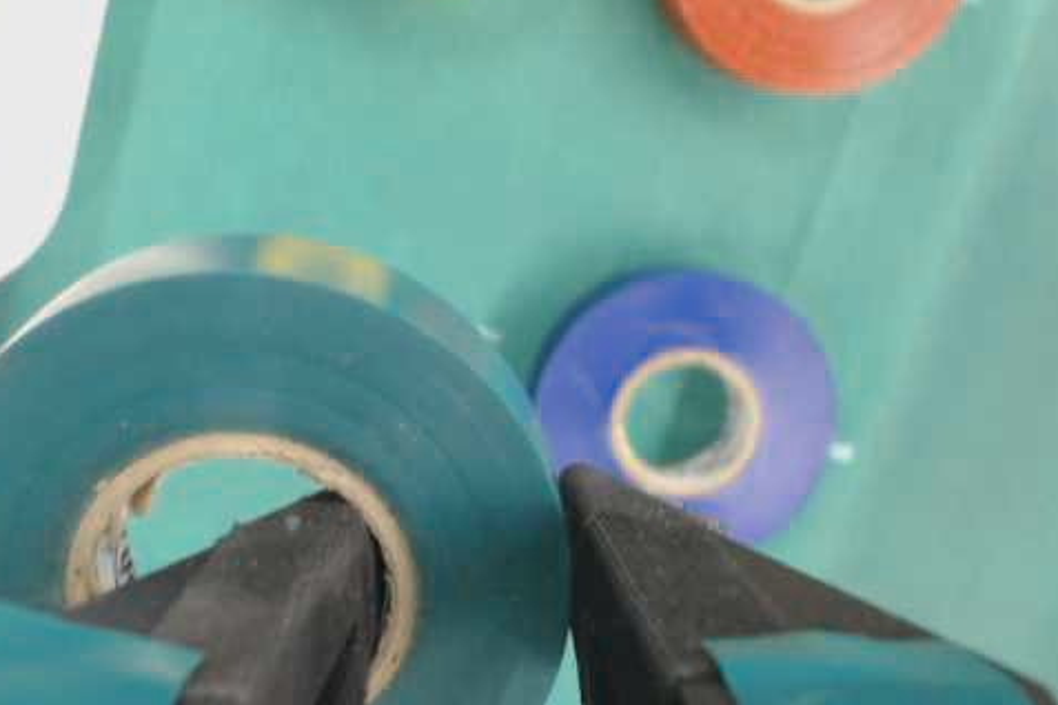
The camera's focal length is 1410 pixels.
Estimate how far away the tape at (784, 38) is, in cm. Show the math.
True size ~ 6.8 cm
Opposite edges: (668, 9), (954, 9)
Size in pixels = 954 - 668 = 286 px
Depth = focal length * true size / size in pixels = 1410 * 6.8 / 286 = 33.5 cm
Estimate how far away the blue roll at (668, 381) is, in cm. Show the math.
True size ~ 7.5 cm
Opposite edges: (555, 336), (829, 446)
Size in pixels = sqrt((829 - 555)**2 + (446 - 336)**2) = 295 px
Depth = focal length * true size / size in pixels = 1410 * 7.5 / 295 = 35.8 cm
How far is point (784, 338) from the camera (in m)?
0.35
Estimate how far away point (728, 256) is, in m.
0.36
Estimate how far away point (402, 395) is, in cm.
14.3
